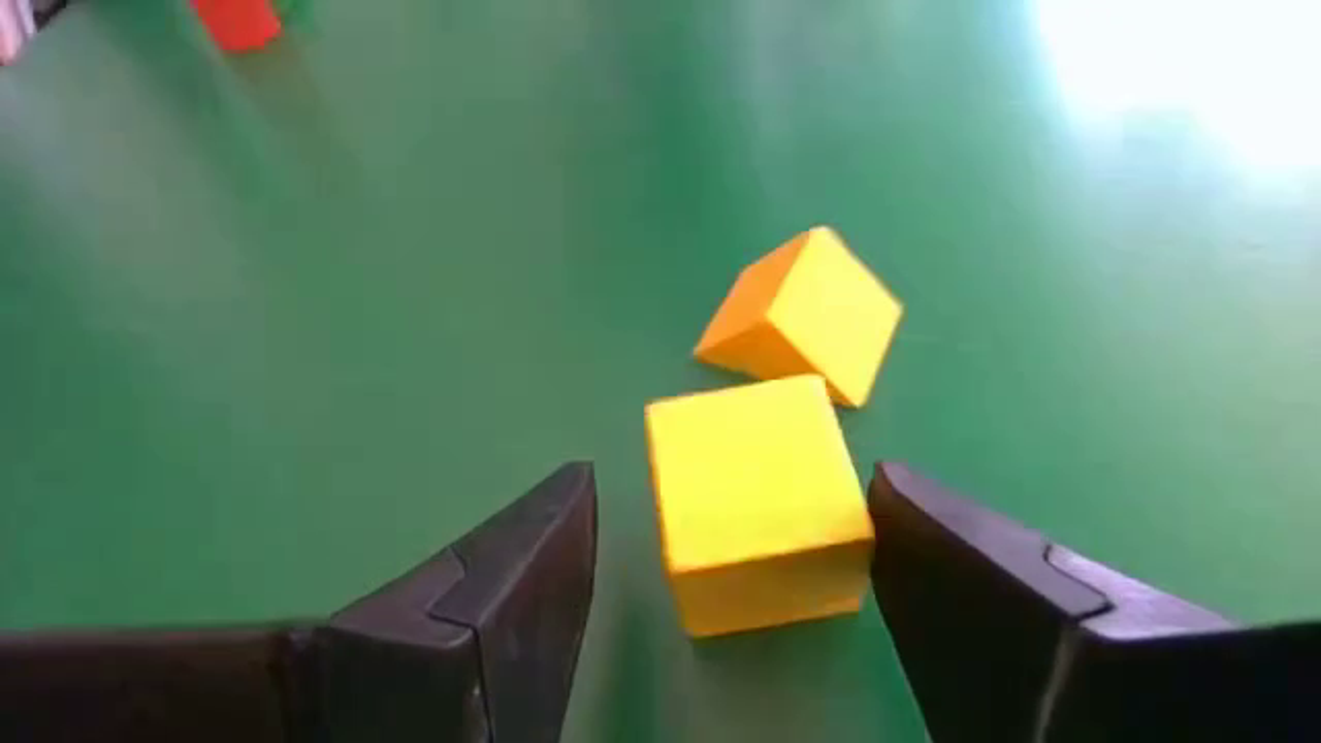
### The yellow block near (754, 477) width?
It's about 1 in across.

